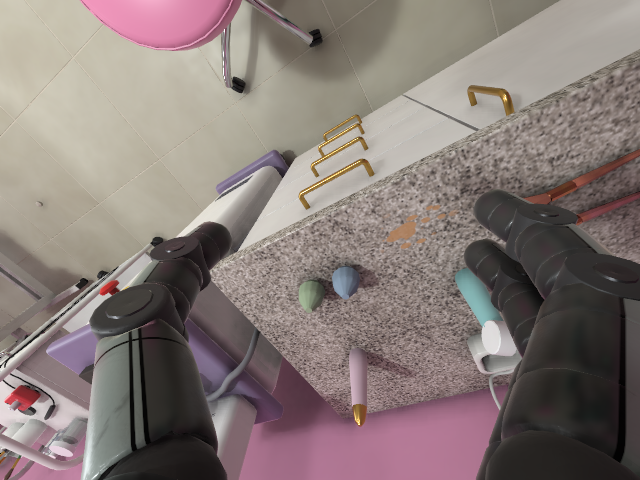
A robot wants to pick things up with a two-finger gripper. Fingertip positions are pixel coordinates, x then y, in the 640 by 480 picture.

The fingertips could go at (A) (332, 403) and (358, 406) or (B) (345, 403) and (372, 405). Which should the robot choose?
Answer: B

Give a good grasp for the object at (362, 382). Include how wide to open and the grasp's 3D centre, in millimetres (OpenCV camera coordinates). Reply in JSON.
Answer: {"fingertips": [[345, 395], [374, 410]], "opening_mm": 60, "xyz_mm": [63, 258, 443]}

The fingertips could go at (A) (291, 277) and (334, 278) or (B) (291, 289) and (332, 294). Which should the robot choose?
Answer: B

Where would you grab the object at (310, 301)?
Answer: [[292, 291], [331, 293]]

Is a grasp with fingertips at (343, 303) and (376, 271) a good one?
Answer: No

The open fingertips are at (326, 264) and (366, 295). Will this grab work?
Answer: Yes

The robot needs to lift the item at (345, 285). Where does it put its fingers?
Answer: [[339, 297], [352, 259]]

